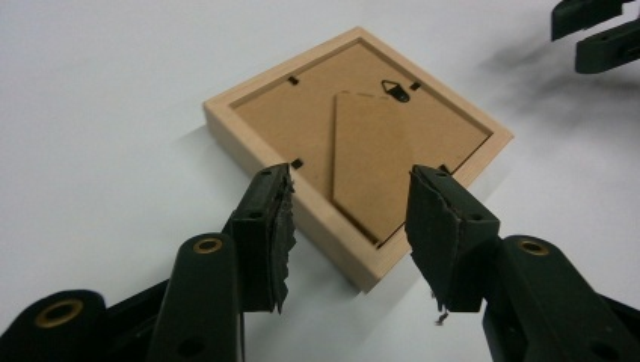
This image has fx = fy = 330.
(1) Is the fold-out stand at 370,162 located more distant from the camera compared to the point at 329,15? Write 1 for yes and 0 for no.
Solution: 0
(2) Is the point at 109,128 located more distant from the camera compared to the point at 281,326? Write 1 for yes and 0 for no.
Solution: 1
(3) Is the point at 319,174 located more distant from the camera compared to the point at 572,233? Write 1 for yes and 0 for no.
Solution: 0
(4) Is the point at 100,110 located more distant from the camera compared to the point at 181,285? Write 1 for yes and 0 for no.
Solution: 1
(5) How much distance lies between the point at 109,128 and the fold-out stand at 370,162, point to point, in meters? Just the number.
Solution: 0.151
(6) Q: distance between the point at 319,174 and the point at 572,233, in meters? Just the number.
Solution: 0.154
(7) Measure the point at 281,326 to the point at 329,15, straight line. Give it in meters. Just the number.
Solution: 0.242
